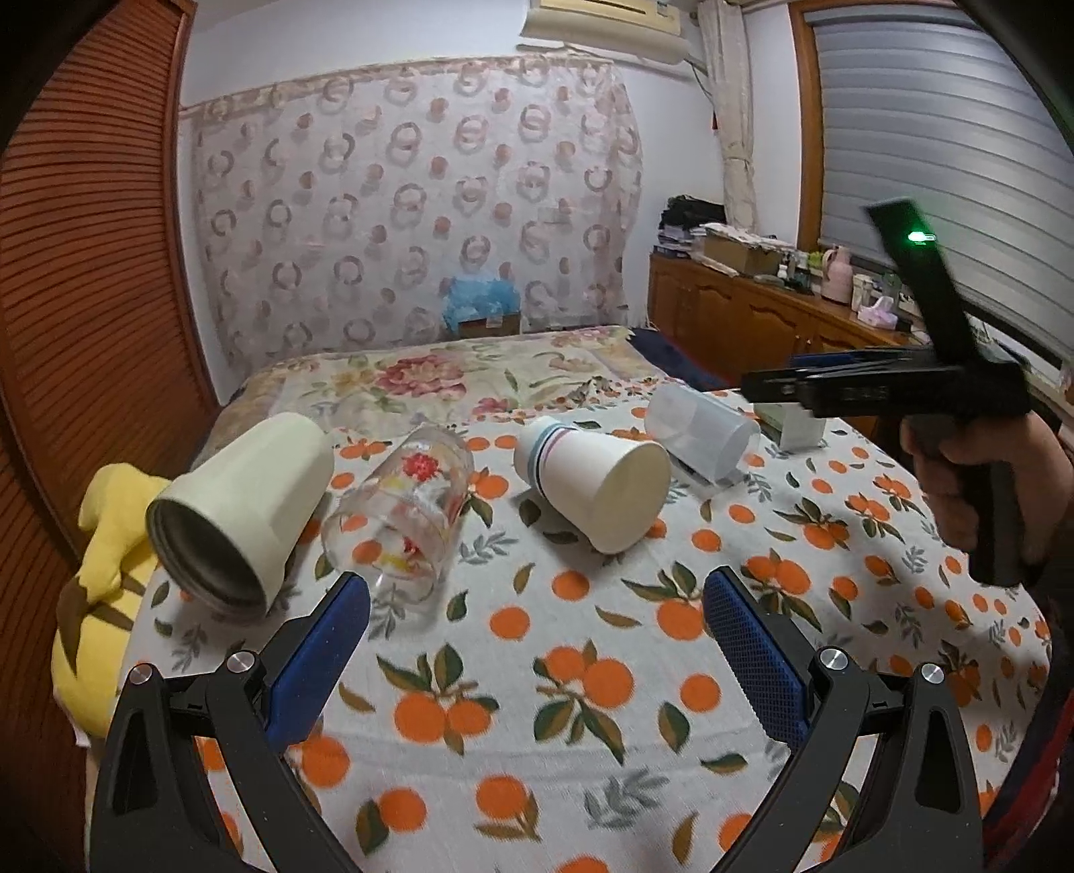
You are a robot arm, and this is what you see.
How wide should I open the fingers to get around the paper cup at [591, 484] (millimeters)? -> About 56 mm
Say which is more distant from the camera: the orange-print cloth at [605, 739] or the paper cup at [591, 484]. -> The paper cup
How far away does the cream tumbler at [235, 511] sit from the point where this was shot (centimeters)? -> About 16.5 cm
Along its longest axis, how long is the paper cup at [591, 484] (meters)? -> About 0.098 m
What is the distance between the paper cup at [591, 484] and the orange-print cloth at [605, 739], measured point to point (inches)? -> About 5.0 in
